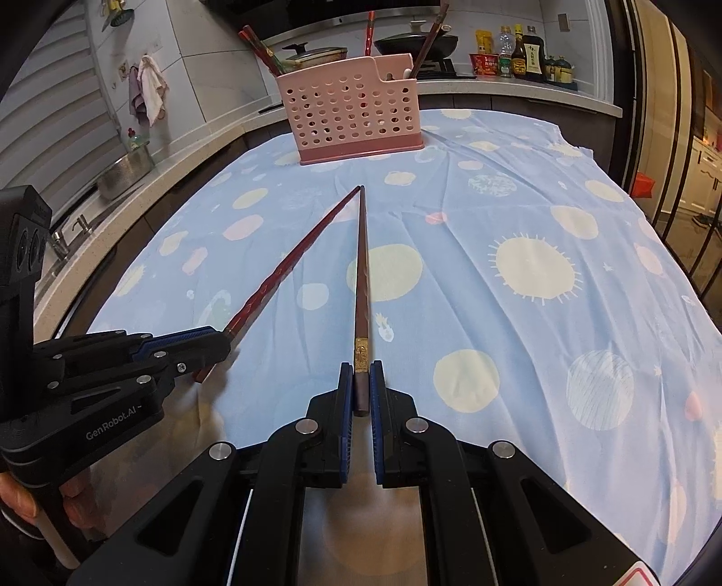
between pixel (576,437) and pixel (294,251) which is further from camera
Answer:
It would be pixel (294,251).
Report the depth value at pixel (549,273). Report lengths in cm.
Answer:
15.9 cm.
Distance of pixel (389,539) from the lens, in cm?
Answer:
The depth is 8.4 cm.
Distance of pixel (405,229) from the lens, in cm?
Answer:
I'd say 21.5 cm.
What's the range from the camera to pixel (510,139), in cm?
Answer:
Its depth is about 33.7 cm.
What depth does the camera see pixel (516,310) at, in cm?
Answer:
Pixel (516,310) sits about 14.7 cm away.
